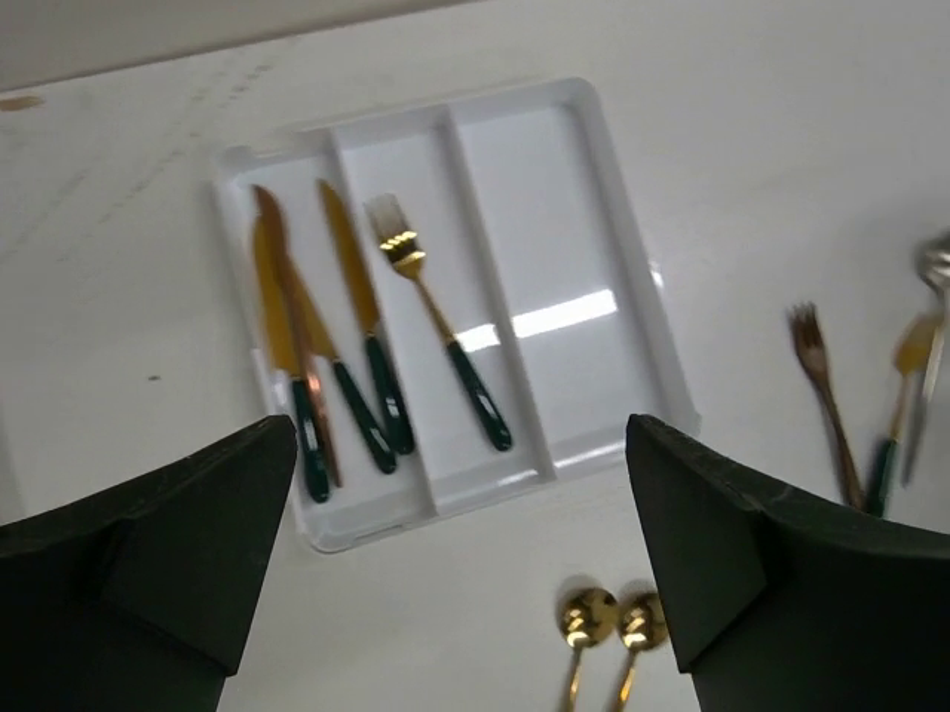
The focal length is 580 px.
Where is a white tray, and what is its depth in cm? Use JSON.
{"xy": [506, 181], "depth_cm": 42.3}
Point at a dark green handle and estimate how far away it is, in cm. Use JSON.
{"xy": [486, 411], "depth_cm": 39.6}
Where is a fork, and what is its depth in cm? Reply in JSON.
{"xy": [401, 248], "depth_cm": 40.4}
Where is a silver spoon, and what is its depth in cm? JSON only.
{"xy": [928, 255], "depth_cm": 46.1}
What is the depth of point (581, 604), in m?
0.402
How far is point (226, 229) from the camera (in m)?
0.396
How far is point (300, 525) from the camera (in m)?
0.384
